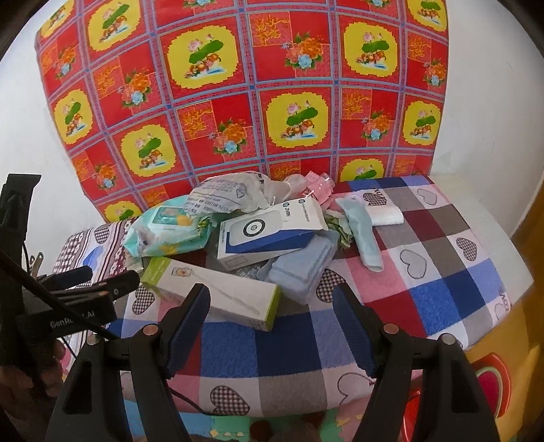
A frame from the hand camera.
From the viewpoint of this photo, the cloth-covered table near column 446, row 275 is 25.2 centimeters away.
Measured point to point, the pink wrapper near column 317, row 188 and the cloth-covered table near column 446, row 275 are 26.8 centimeters apart.
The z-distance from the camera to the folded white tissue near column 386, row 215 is 34.0 centimeters.
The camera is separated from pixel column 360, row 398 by 16.4 centimeters.
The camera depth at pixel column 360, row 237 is 28.1 centimeters.
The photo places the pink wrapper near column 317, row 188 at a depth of 35.2 centimeters.
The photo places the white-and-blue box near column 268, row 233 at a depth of 28.2 centimeters.
